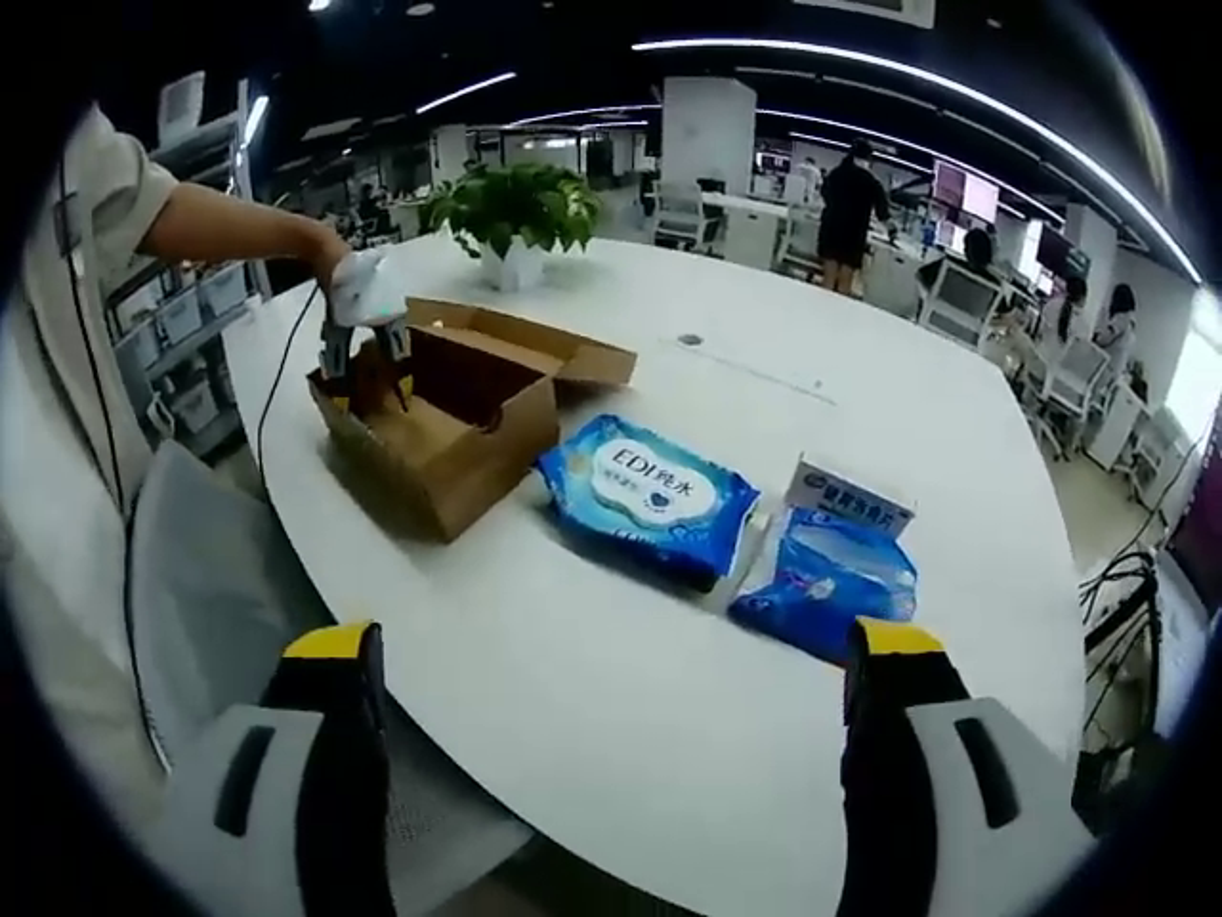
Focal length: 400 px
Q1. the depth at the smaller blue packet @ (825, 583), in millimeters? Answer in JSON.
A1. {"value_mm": 236}

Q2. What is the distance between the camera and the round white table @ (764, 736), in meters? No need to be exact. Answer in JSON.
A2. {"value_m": 0.20}

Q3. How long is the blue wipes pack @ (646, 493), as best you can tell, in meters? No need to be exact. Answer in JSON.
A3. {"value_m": 0.17}

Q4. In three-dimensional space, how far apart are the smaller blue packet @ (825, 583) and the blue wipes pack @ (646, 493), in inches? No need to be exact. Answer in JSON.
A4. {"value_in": 6}

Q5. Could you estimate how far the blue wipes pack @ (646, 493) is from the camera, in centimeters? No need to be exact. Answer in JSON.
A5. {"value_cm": 32}

